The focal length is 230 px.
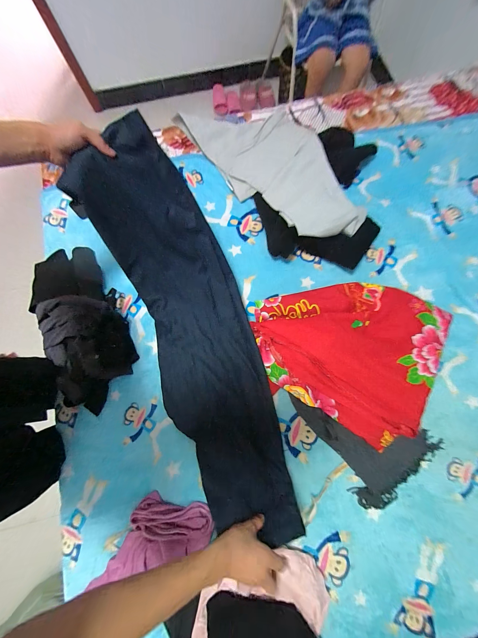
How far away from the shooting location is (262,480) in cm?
50.1

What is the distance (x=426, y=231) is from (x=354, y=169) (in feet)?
1.062

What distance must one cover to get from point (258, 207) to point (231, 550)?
0.826 meters

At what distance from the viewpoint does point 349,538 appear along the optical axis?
55.9 cm

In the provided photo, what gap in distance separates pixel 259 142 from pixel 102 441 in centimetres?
105.1

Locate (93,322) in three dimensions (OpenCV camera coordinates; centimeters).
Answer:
(-40.1, 1.0, 64.3)

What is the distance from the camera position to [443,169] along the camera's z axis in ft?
2.595

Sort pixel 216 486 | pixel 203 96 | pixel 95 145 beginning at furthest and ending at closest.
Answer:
pixel 203 96 → pixel 216 486 → pixel 95 145

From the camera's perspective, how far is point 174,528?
0.547 meters

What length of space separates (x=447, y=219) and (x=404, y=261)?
0.212 m

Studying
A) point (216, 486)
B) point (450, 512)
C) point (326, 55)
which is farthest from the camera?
point (326, 55)

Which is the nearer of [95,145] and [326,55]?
[95,145]

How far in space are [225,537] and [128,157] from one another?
2.290 ft

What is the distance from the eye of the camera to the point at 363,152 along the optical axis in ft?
2.636

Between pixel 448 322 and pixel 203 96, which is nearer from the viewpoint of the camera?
pixel 448 322

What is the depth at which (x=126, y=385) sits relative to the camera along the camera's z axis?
2.075ft

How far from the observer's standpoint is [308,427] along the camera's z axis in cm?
60.2

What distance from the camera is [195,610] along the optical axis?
0.492m

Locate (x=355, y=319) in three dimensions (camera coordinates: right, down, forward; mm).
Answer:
(311, 2, 622)

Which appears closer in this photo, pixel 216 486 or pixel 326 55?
pixel 216 486

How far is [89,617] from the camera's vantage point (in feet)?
0.886

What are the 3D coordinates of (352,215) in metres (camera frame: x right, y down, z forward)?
(0.313, -0.284, 0.640)

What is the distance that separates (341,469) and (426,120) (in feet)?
4.035
